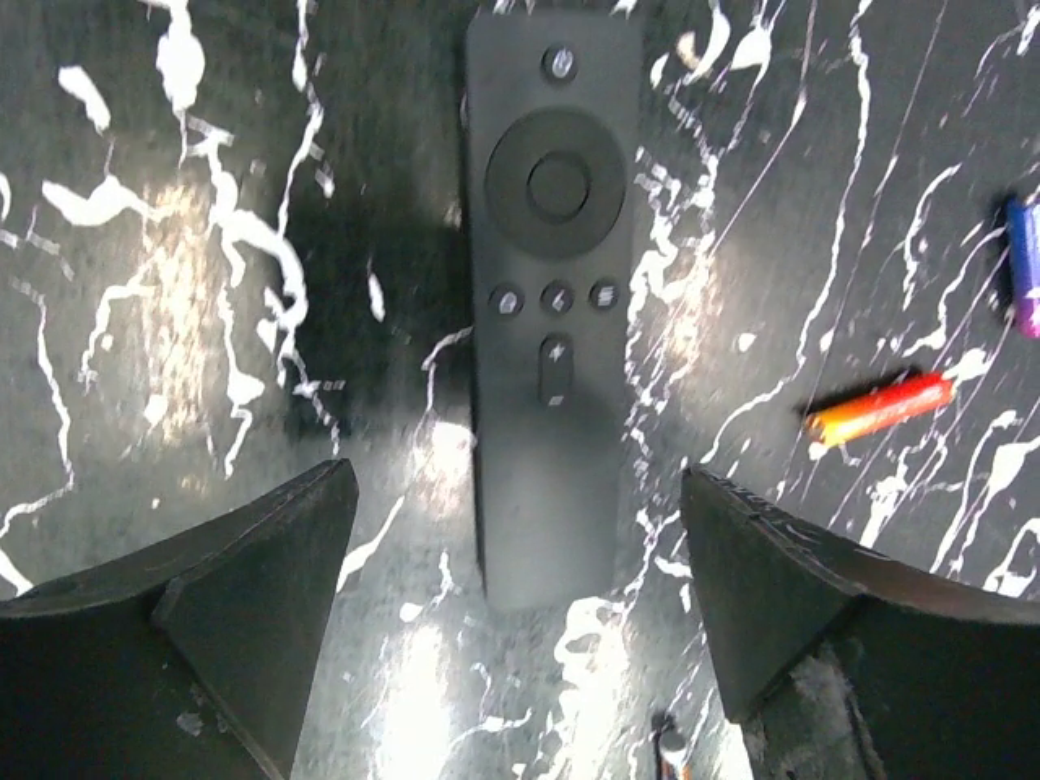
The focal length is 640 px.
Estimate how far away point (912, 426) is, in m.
0.20
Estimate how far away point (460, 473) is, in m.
0.18
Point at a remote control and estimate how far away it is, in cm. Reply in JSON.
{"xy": [550, 73], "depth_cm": 13.1}
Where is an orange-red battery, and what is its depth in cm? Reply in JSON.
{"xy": [922, 394], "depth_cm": 18.9}
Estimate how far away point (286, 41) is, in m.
0.13
